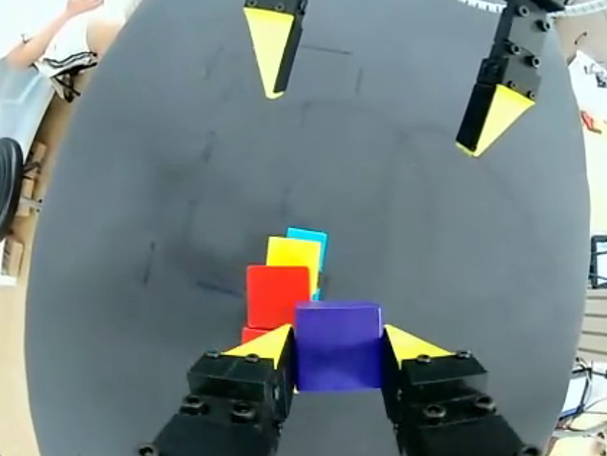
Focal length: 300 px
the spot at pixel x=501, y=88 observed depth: 10 cm
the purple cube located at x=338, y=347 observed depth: 10 cm
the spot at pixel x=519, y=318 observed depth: 25 cm
